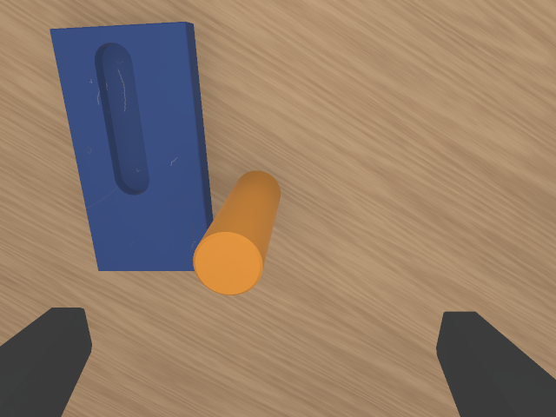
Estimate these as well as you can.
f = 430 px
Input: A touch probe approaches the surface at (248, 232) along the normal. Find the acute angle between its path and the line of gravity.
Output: Approx. 90 degrees
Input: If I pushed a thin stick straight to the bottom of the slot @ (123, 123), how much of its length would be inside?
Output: Approx. 0.007m
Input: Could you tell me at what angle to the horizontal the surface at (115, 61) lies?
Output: Approx. 0 degrees
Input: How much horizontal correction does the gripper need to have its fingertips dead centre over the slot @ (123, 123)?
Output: Approx. 0.078m
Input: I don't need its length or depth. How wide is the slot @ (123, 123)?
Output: Approx. 0.016m
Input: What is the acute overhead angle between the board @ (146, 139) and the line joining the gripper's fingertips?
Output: Approx. 87 degrees
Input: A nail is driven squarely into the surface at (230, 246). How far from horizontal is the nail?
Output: Approx. 90 degrees
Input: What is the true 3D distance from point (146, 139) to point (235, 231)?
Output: Approx. 0.080m
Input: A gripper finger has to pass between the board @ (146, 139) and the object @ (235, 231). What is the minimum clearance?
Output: Approx. 0.012m
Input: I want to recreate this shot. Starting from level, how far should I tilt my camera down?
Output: Approx. 70 degrees
